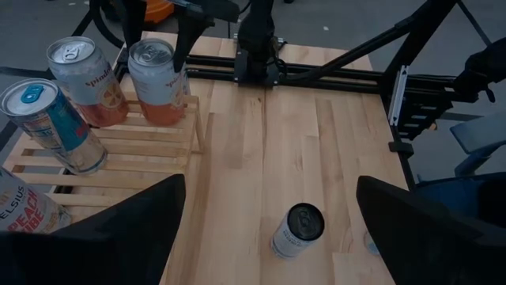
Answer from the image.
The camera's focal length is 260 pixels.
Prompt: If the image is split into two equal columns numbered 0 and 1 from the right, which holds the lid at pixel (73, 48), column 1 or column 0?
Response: column 1

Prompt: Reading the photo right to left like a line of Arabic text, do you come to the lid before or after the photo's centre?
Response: after

